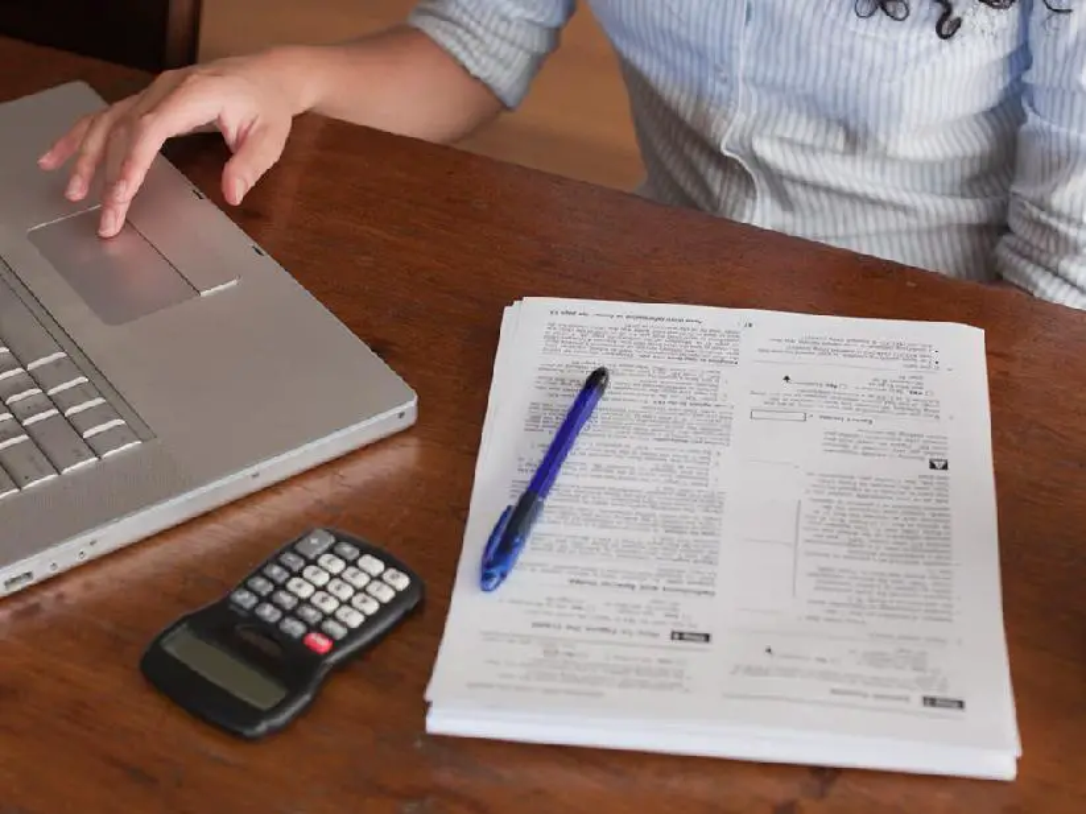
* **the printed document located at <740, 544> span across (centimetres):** 21.4
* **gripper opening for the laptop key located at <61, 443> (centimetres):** 1.6
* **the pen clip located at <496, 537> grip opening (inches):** 0.2
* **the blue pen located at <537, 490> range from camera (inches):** 36.4
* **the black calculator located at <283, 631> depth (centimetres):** 86.4
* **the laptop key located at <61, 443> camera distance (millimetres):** 922
